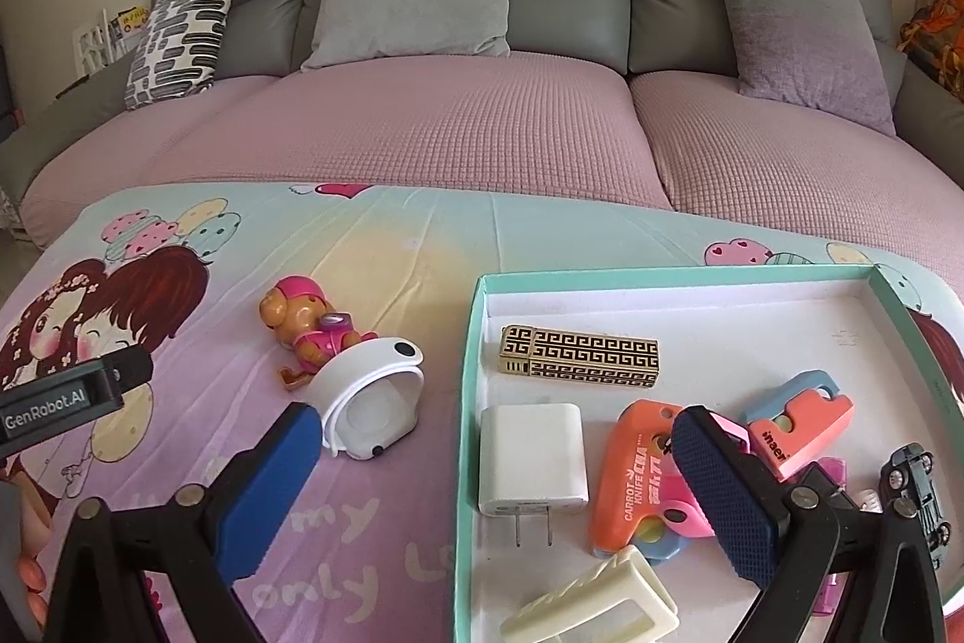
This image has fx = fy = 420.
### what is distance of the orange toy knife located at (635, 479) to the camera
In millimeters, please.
~144 millimeters

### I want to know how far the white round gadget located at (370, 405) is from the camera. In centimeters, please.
~18.6 centimeters

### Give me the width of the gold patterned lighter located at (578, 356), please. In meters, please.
~0.024 meters

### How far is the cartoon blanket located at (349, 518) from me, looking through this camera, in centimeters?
~15.8 centimeters

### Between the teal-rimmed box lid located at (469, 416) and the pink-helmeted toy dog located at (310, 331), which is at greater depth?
the pink-helmeted toy dog

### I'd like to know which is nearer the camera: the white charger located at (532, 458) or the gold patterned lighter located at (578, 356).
the white charger

